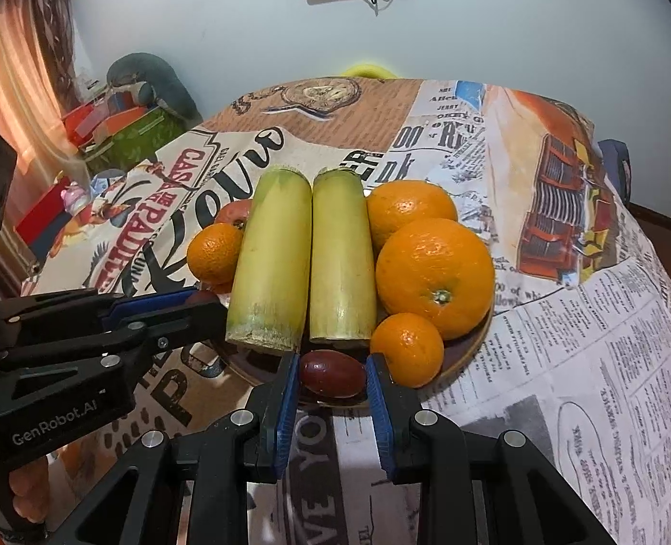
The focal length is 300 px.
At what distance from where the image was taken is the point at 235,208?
0.614 feet

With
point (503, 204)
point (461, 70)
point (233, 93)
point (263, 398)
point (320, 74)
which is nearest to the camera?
point (263, 398)

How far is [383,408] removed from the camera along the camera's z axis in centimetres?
8.3

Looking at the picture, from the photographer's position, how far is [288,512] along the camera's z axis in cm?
10.3

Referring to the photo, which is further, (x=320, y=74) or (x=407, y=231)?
(x=320, y=74)

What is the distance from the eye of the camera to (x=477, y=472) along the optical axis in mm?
59

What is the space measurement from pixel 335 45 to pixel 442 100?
34.72 inches

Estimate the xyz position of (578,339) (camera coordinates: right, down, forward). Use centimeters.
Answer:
(15.3, 3.9, 13.5)

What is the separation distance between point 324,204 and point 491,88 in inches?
16.17

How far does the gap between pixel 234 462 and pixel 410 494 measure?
0.315ft

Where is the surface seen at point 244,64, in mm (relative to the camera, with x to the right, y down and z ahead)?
(-403, -955, 1063)

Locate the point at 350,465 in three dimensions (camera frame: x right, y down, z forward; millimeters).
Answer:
(7, 91, 119)

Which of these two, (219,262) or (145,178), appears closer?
(219,262)

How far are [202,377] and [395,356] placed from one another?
0.120 metres

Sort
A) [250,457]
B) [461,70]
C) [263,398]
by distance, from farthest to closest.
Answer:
[461,70] → [263,398] → [250,457]

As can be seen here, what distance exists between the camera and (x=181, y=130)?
4.342 ft

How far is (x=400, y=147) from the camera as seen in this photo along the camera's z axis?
1.069 ft

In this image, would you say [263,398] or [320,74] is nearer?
[263,398]

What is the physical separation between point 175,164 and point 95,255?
6.85 inches

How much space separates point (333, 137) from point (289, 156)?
0.218ft

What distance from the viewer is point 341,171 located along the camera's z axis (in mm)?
180

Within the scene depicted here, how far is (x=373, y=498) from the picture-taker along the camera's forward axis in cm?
10.7

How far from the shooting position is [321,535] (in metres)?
0.096
